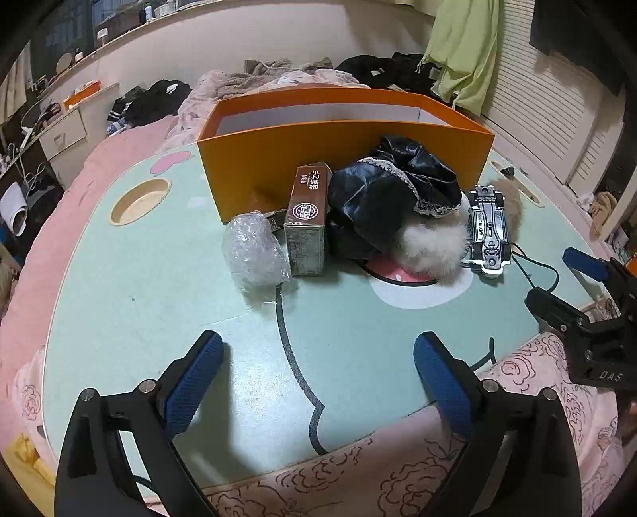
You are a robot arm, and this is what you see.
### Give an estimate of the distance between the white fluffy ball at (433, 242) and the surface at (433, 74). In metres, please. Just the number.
1.281

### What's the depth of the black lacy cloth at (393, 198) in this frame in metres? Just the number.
0.116

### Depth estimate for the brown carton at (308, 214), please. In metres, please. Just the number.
0.116

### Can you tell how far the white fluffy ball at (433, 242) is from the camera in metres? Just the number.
0.125

